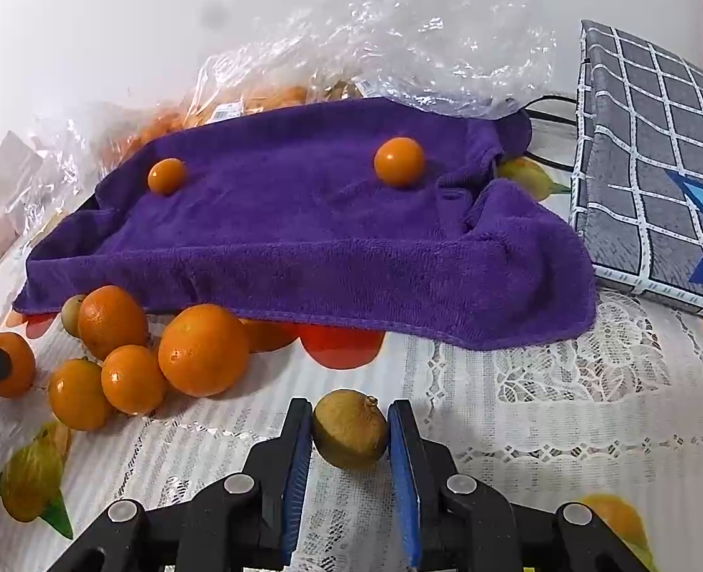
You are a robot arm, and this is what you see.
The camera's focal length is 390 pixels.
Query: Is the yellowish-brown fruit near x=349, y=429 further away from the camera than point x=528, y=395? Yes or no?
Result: no
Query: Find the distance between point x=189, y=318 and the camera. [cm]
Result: approx. 14.9cm
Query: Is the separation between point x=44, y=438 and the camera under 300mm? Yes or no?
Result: yes
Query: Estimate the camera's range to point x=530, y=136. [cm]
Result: approx. 25.6cm
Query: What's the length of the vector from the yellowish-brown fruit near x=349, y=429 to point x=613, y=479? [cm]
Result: approx. 9.3cm
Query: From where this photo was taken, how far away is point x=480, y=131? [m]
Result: approx. 0.220m
